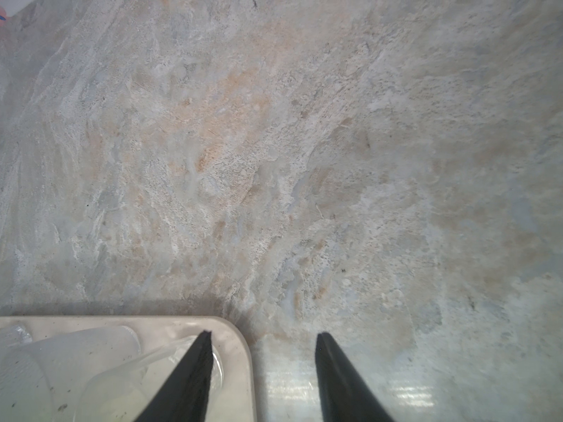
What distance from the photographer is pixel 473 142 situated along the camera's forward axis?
16.7 centimetres

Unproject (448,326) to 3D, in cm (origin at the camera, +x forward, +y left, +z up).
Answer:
(16.3, -10.8, -7.0)

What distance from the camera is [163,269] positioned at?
0.23 metres

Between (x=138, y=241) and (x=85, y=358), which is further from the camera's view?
(x=138, y=241)

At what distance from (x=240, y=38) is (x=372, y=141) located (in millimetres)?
152

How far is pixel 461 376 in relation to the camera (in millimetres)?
159

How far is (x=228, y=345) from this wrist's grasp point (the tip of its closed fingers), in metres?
0.12

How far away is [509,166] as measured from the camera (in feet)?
0.53

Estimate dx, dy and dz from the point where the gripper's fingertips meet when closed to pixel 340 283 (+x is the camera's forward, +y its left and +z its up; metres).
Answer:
(0.088, -0.051, -0.001)

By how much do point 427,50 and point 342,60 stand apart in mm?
58

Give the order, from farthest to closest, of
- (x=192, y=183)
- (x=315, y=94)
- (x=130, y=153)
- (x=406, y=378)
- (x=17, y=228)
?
1. (x=17, y=228)
2. (x=130, y=153)
3. (x=192, y=183)
4. (x=315, y=94)
5. (x=406, y=378)

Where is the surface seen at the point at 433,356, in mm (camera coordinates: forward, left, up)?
(164, -99, -89)

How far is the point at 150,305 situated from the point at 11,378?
98 mm

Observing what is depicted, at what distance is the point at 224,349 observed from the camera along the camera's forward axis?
198mm

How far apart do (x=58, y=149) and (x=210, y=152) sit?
22.5 centimetres

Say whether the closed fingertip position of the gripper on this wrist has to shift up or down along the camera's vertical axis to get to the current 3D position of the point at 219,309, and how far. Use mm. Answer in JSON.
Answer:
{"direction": "down", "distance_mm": 32}

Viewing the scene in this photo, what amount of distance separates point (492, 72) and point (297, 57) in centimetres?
13.6

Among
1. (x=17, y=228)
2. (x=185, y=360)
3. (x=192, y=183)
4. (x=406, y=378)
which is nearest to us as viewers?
(x=185, y=360)

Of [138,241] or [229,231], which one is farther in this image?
[138,241]

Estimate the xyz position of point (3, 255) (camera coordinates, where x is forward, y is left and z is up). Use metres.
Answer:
(0.296, 0.381, -0.057)

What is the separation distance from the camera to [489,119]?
166 millimetres

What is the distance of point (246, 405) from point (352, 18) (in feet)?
0.99

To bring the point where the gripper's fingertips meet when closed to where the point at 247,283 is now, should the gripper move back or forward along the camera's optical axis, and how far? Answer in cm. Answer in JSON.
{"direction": "forward", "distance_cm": 10.7}

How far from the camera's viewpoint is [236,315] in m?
0.20

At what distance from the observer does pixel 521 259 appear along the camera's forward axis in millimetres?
156

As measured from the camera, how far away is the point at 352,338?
6.97 inches

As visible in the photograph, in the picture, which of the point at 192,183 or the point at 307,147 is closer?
the point at 307,147
